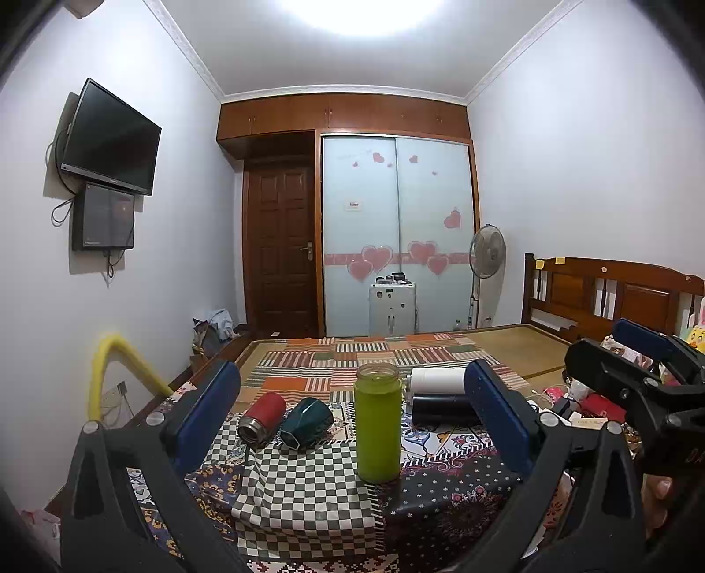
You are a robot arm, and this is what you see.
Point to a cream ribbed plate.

no cream ribbed plate in view

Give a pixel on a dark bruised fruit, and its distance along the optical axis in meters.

no dark bruised fruit in view

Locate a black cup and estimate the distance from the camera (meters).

(444,410), 0.4 m

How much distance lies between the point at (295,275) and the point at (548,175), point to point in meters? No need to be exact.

approximately 2.6 m

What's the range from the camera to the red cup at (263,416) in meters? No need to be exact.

approximately 0.4 m

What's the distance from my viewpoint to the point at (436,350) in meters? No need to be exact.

approximately 1.4 m

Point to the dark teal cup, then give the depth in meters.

(307,423), 0.4 m

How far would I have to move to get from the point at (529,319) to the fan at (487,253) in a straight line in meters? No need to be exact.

approximately 0.6 m

